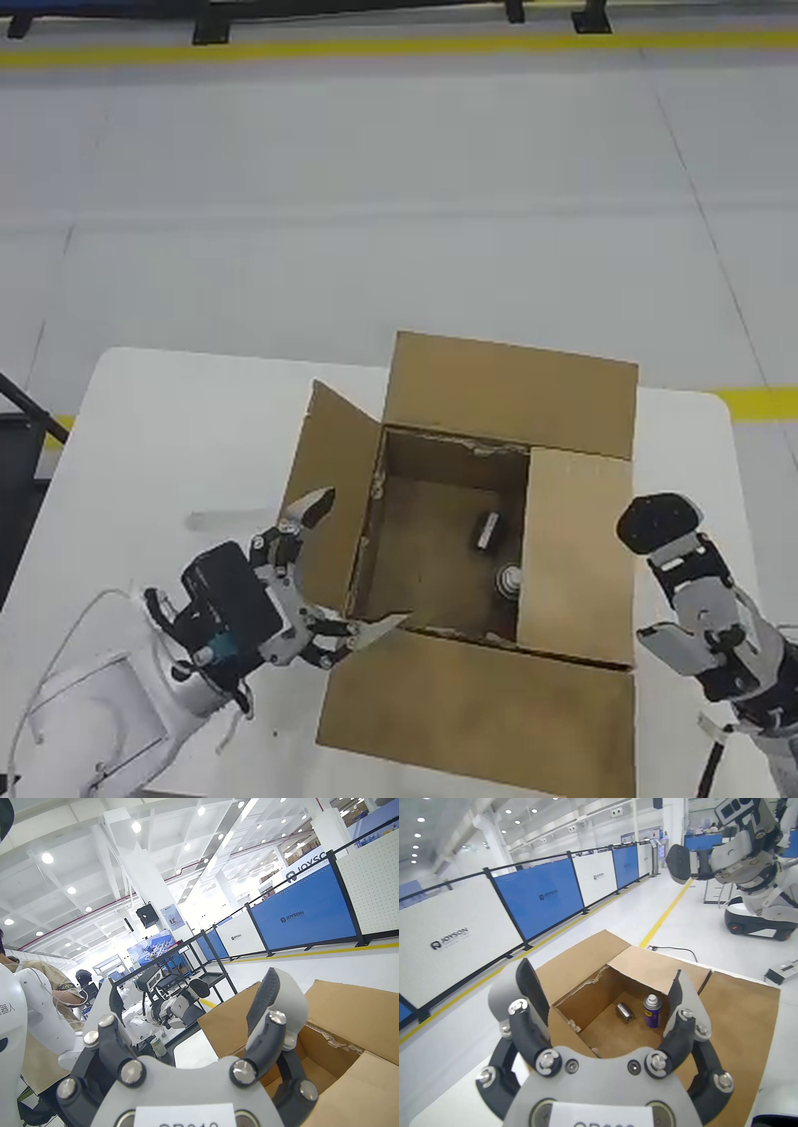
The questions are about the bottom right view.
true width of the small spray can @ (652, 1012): 0.037m
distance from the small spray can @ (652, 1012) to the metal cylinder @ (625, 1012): 0.096m
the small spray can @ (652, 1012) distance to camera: 0.359m
